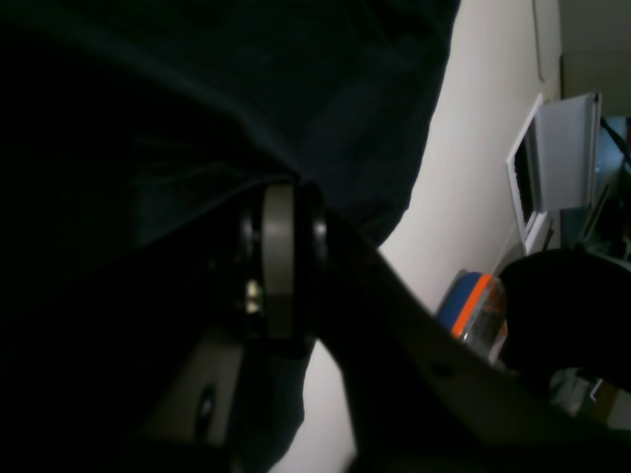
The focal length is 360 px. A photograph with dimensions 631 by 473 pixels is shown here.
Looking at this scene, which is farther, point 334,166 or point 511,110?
point 511,110

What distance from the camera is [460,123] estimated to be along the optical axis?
11.47 inches

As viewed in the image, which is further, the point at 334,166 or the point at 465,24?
the point at 465,24

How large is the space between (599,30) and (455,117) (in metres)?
0.237

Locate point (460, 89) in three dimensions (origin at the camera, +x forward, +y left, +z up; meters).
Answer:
(0.275, -0.107, 0.109)

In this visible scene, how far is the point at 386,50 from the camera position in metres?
0.201

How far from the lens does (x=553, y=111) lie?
416 millimetres

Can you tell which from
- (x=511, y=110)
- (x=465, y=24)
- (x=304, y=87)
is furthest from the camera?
(x=511, y=110)

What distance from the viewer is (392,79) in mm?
211

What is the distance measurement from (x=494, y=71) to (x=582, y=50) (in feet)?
0.600

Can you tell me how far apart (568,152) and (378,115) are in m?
0.358

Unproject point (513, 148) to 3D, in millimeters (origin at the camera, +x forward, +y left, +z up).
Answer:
(399, -209, 94)

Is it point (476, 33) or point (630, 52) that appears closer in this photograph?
point (476, 33)

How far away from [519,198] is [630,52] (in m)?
0.176

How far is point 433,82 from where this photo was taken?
0.771 ft

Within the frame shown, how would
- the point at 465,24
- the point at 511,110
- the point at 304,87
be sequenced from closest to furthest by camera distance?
the point at 304,87, the point at 465,24, the point at 511,110

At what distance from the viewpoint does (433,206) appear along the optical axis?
29.8cm

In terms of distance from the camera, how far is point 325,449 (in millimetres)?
281

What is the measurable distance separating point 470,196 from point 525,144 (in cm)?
13.9

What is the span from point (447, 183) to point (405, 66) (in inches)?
4.69

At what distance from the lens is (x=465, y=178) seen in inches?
12.92

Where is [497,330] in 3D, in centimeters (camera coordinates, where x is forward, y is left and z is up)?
(41.6, -20.1, -10.5)

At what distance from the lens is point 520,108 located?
1.248ft
